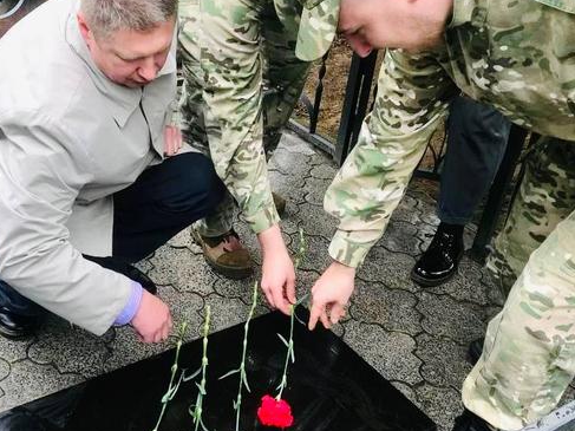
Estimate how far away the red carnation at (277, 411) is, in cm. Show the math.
Edges: (256, 412), (292, 412)
Actual span ≈ 10.9 cm
Span in pixels = 292 − 256 = 36 px
Focal length ≈ 770 px
Depth = focal length × actual span ÷ span in pixels = 770 × 10.9 ÷ 36 = 233.1 cm
